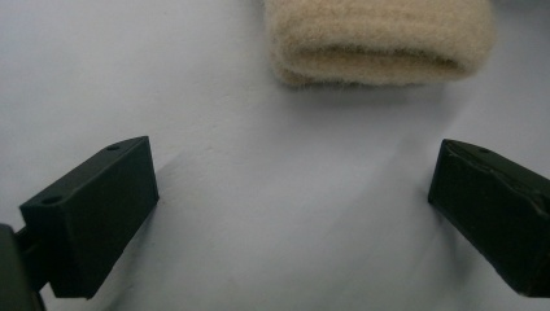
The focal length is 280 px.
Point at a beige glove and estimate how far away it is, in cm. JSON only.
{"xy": [376, 42], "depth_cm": 8.3}
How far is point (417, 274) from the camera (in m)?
0.089
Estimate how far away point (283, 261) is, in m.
0.090
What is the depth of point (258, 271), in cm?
8.8
